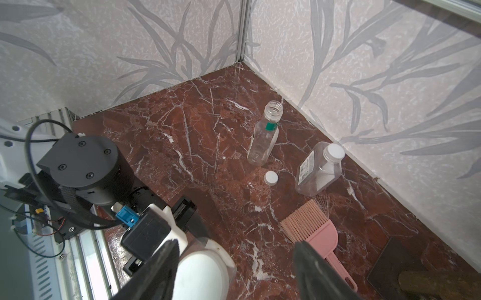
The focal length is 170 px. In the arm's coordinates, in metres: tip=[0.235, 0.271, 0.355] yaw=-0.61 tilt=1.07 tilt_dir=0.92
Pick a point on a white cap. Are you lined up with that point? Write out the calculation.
White cap: pixel (333, 152)
Going straight down, the gripper lands at: (222, 269)
Gap right in the image ≈ 0.231 m
Gap up in the image ≈ 0.202 m
Image right, in the arm's axes = (cos(yaw), sin(yaw)) = (cos(-0.61), sin(-0.61)) = (0.820, -0.573)
Image up, in the arm's axes = (-sin(yaw), cos(yaw)) = (0.573, 0.820)
Move = gap right × image right + gap up × image up = 0.231 × (0.820, -0.573) + 0.202 × (0.573, 0.820) = (0.305, 0.033) m
Target = tip + move = (0.235, 0.271) + (0.305, 0.033) = (0.540, 0.304) m
Length of the move = √(0.305² + 0.033²) = 0.307 m
Lined up (within 0.02 m)? 0.307 ≥ 0.02, so no
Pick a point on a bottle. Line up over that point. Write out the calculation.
Bottle: pixel (266, 130)
Going straight down, the gripper lands at: (222, 269)
Gap right in the image ≈ 0.088 m
Gap up in the image ≈ 0.259 m
Image right, in the arm's axes = (cos(yaw), sin(yaw)) = (cos(-0.61), sin(-0.61)) = (0.820, -0.573)
Image up, in the arm's axes = (-sin(yaw), cos(yaw)) = (0.573, 0.820)
Move = gap right × image right + gap up × image up = 0.088 × (0.820, -0.573) + 0.259 × (0.573, 0.820) = (0.221, 0.162) m
Target = tip + move = (0.235, 0.271) + (0.221, 0.162) = (0.456, 0.433) m
Length of the move = √(0.221² + 0.162²) = 0.274 m
Lined up already (within 0.02 m)? 0.274 ≥ 0.02, so no
